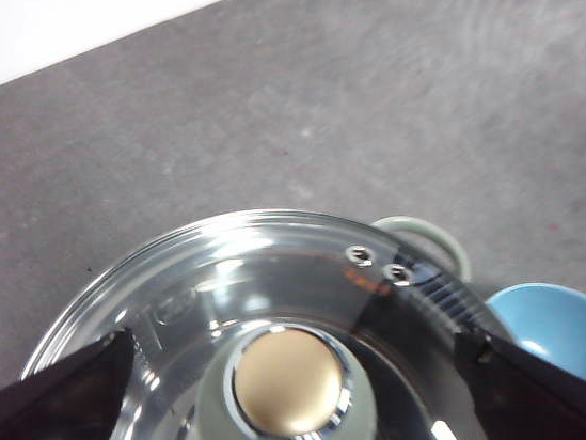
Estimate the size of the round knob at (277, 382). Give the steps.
True size ≈ 3.8 cm
Opposite edges: (234, 382), (342, 382)
Apparent size = 342 - 234 = 108 px
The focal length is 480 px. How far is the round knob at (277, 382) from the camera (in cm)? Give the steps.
Distance from the camera = focal length × true size / apparent size = 480 × 3.8 / 108 = 16.9 cm
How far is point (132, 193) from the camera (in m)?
0.466
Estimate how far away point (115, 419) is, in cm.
11.9
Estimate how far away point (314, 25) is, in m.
0.654
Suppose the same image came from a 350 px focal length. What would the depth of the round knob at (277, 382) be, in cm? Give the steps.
Distance from the camera = focal length × true size / apparent size = 350 × 3.8 / 108 = 12.3 cm
